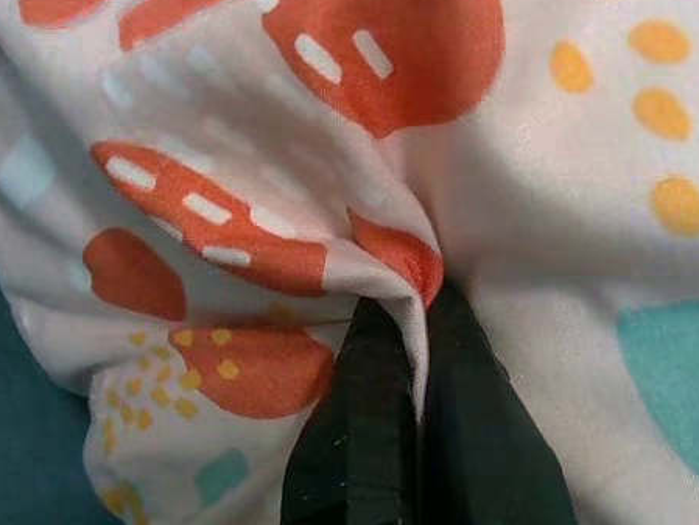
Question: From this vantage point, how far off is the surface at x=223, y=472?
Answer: 4.5 inches

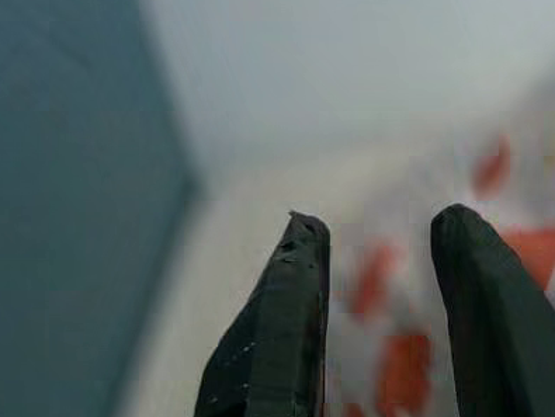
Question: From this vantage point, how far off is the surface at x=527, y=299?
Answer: 2.9 inches

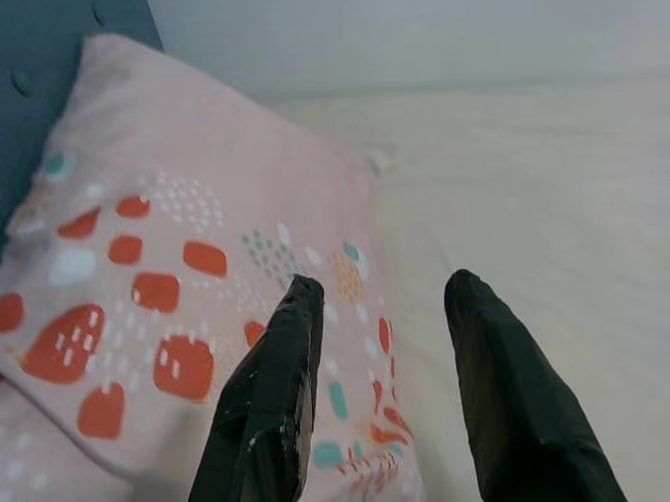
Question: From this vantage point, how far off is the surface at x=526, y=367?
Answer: 2.7 inches

